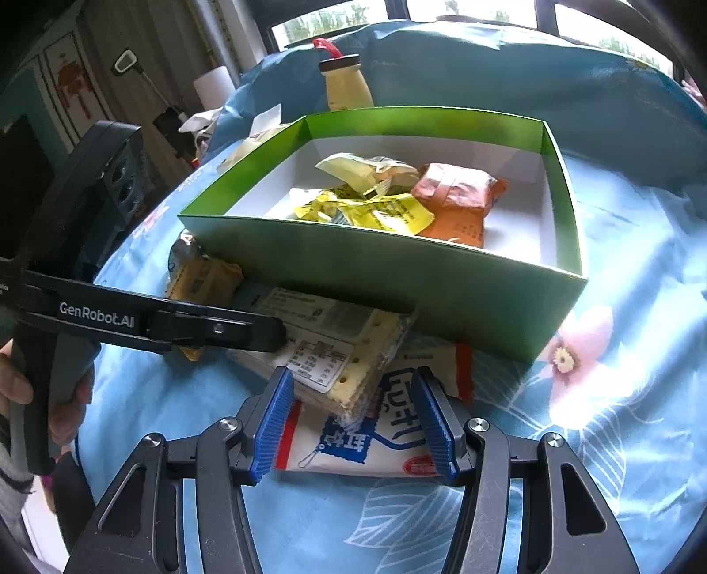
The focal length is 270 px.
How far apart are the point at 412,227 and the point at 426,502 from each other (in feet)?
0.474

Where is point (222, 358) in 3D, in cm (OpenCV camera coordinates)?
(-9.1, 4.0, 17.4)

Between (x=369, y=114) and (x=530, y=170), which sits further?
(x=369, y=114)

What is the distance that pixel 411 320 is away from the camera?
0.136 metres

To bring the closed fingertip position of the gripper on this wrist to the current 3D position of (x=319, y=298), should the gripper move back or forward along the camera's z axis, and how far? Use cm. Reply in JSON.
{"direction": "forward", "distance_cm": 3.2}

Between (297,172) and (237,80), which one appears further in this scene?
(237,80)

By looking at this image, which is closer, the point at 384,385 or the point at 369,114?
the point at 384,385

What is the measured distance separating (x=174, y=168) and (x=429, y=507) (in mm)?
2361

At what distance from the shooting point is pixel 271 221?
0.438 ft

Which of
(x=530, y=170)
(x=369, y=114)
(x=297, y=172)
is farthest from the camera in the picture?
(x=297, y=172)

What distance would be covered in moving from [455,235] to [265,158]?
0.703 ft

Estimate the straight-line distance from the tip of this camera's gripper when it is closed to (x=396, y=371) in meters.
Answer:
0.022

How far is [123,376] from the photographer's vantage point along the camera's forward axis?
18.4cm

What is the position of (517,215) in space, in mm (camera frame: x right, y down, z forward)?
(140, -73, 192)

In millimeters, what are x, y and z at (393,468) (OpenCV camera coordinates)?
(18, 73, 102)

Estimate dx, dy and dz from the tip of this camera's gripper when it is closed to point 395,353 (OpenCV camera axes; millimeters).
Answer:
(20, -11, 1)

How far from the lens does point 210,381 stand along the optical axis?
0.539 ft

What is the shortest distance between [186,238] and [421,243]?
21.4cm

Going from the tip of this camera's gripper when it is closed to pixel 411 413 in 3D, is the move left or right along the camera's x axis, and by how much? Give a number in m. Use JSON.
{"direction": "right", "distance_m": 0.026}

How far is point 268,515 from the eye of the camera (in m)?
0.105

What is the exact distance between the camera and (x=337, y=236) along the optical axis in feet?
0.392

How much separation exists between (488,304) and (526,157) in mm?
198

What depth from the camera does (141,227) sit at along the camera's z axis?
388mm

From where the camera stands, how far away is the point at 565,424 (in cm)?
9.4

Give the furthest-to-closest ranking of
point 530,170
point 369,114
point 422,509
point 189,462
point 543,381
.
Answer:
1. point 369,114
2. point 530,170
3. point 543,381
4. point 422,509
5. point 189,462

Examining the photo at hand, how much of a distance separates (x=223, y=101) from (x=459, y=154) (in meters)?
1.140

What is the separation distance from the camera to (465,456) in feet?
0.222
